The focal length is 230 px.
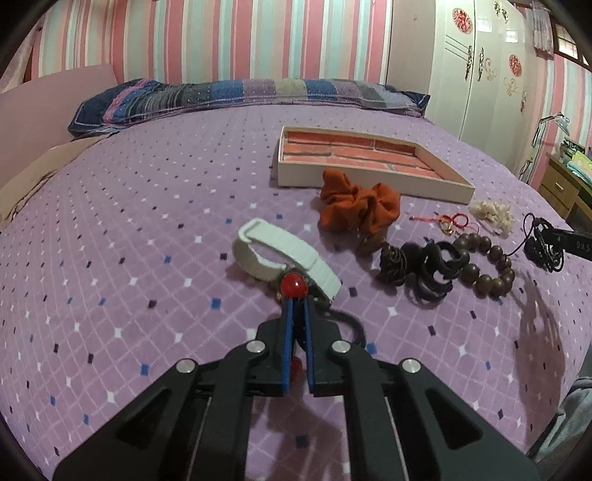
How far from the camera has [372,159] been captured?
412mm

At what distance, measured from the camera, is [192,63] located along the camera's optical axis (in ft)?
3.846

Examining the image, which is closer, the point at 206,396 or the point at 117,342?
the point at 206,396

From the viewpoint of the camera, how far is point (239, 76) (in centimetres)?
134.0

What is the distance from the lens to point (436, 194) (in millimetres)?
307

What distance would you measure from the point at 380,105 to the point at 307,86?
0.444m

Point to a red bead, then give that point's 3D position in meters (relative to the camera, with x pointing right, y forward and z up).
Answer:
[293,286], at (-0.002, 0.122, -0.024)

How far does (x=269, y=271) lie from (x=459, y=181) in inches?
15.14

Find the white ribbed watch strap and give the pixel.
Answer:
(285,251)

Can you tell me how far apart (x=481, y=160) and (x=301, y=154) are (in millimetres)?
717

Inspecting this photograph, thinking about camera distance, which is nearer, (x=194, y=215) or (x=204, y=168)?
(x=194, y=215)

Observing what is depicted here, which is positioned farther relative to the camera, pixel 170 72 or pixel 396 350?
pixel 170 72

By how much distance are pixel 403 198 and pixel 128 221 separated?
366mm

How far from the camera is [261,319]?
14.7cm

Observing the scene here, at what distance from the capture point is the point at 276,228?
162mm

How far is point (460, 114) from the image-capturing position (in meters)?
1.134

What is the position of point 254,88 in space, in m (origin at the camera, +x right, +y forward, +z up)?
(-0.213, 0.939, 0.770)

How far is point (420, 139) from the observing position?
0.631m

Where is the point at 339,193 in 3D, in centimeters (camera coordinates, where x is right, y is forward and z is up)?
(4.3, 22.4, 5.0)
